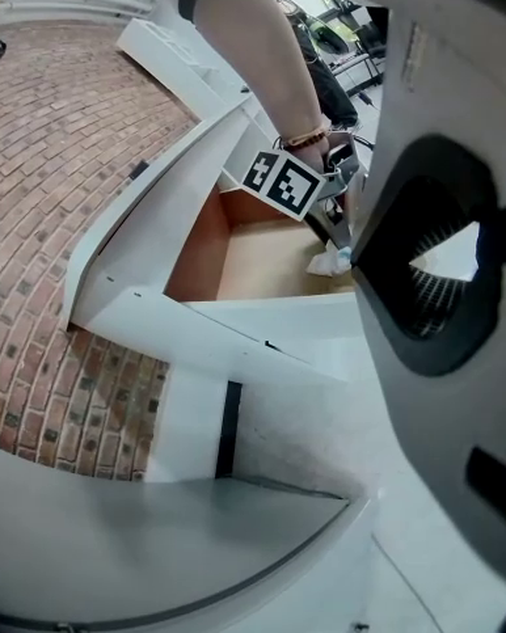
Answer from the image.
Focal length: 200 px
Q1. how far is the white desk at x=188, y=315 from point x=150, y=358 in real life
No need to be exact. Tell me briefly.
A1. Best guess: 56cm.

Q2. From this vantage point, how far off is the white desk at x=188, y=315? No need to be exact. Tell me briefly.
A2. About 24cm from the camera.

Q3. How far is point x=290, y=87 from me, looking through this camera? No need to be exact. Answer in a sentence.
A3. Its depth is about 13cm.

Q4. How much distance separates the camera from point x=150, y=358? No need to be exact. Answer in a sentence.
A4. I'd estimate 69cm.

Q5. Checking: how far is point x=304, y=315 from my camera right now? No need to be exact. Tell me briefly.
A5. Roughly 24cm.

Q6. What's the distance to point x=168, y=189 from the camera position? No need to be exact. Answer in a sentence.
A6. I'd say 22cm.

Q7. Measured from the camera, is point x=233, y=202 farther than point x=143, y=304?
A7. yep

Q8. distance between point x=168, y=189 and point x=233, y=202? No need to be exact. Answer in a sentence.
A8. It comes to 21cm.

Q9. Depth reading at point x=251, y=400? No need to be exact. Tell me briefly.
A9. 85cm or so.

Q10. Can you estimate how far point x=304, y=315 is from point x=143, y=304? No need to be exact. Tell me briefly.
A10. Around 19cm, point to point.

